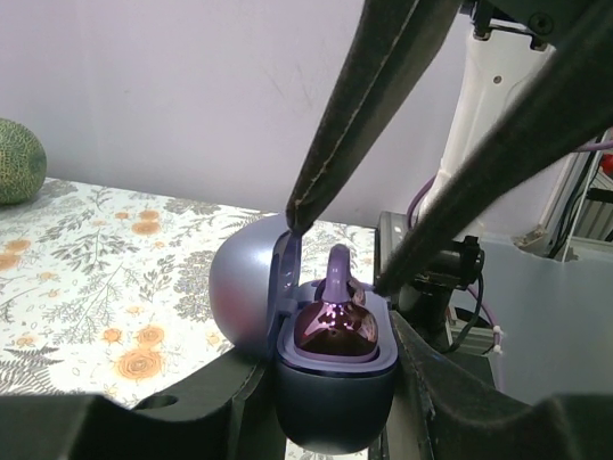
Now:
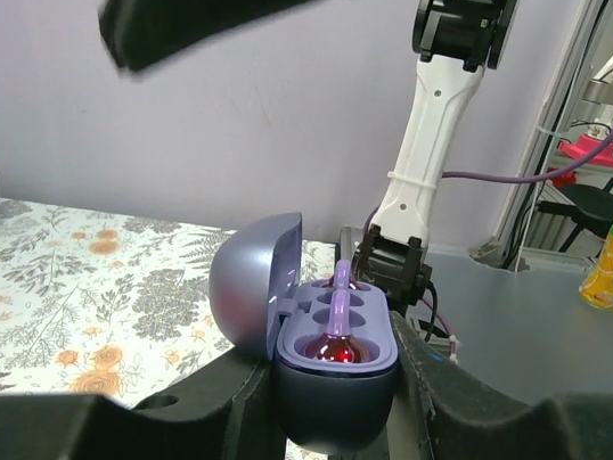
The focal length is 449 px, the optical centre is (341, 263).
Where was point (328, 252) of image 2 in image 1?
[368, 237]
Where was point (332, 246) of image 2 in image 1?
[371, 231]
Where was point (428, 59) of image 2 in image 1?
[486, 36]
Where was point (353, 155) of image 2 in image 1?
[396, 137]
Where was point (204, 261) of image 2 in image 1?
hidden
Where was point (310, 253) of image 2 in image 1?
[349, 237]
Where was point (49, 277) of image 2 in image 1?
[94, 256]
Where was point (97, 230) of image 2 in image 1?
[139, 211]
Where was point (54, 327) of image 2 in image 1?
[99, 305]
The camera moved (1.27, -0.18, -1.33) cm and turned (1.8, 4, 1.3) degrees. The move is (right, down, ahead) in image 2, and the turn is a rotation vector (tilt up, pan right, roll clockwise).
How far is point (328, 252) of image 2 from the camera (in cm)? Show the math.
Same point in image 1: (368, 237)
Lens distortion: small
Without the rotation = (368, 237) rotated by (-1.8, -4, -1.3) degrees = (336, 251)
Parallax in x = 336 - 328 = 8 px, too small to triangulate
Depth ~ 75.3 cm
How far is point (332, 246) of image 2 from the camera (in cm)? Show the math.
Same point in image 1: (371, 231)
Lens distortion: small
Without the rotation = (371, 231) rotated by (-1.8, -4, -1.3) degrees = (339, 245)
Parallax in x = 339 - 332 = 7 px, too small to triangulate
Depth ~ 77.1 cm
